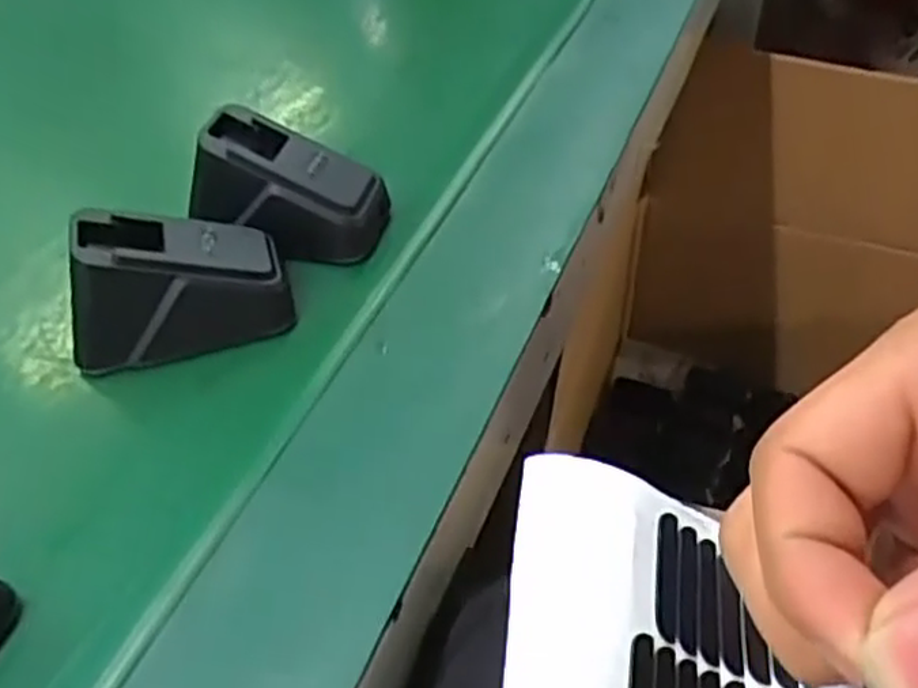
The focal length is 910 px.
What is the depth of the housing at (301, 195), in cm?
33.6
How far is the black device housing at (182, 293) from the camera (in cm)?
29.7
